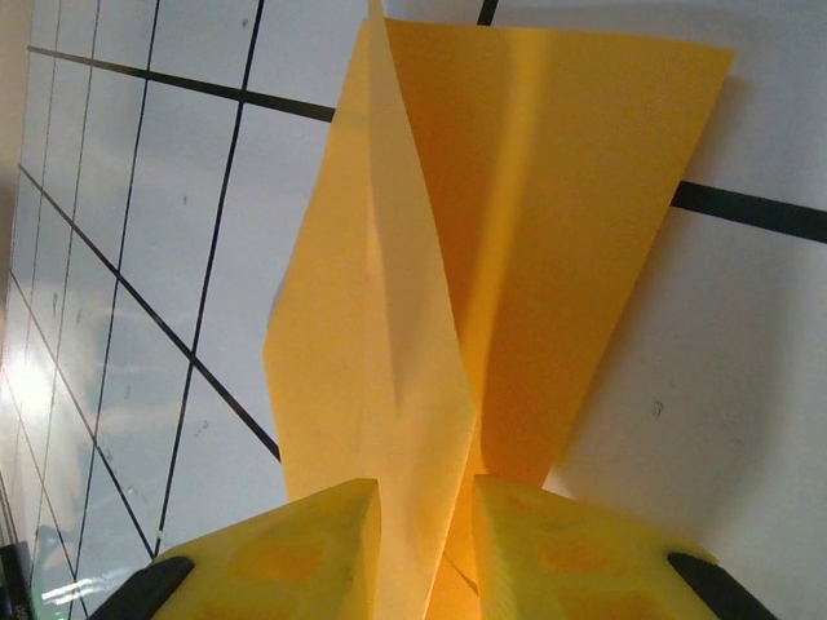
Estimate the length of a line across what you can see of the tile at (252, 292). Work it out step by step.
Real size ≈ 9.4 cm
Edge pixels: (234, 395), (285, 114)
Size in pixels = √((285 - 234)² + (395 - 114)²) = 286 px
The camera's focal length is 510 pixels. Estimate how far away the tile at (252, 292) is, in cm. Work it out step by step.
Depth = focal length · real size / size in pixels = 510 · 9.4 / 286 = 16.8 cm
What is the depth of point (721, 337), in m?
0.075
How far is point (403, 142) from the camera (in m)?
0.102
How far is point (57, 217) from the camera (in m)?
0.356
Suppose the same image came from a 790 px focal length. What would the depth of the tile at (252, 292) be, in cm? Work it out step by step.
Depth = focal length · real size / size in pixels = 790 · 9.4 / 286 = 26.0 cm
